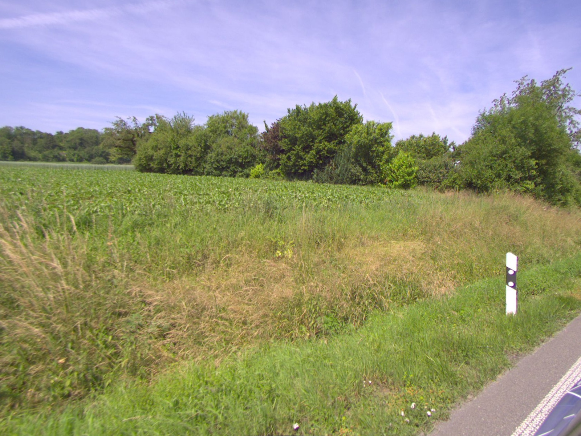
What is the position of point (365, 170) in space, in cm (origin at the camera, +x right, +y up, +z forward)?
(584, 360, 2816)

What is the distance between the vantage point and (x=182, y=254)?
18.2 ft

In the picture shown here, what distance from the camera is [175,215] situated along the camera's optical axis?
7074mm

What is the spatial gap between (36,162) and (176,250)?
206ft

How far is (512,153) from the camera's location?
75.8ft

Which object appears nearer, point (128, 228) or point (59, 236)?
point (59, 236)

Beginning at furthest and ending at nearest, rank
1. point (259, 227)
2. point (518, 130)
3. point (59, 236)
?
1. point (518, 130)
2. point (259, 227)
3. point (59, 236)

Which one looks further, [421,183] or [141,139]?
[141,139]

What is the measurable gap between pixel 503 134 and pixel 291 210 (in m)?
21.4

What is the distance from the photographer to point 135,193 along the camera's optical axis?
1153 cm

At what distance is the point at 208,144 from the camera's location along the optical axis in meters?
36.7

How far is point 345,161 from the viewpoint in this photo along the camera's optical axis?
2869 cm

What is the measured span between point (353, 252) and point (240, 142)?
29.4 metres

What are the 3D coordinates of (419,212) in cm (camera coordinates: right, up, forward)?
(453, 20, 1264)

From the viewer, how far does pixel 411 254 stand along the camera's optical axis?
28.0 ft

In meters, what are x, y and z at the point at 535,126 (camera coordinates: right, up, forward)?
(15.16, 5.48, 22.37)

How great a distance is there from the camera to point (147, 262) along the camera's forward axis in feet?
18.0

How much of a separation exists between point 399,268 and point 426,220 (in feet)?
13.9

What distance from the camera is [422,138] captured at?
46.6 metres

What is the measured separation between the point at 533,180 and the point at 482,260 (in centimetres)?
1805

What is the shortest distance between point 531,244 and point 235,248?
416 inches

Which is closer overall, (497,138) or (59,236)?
(59,236)

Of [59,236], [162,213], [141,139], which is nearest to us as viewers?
[59,236]
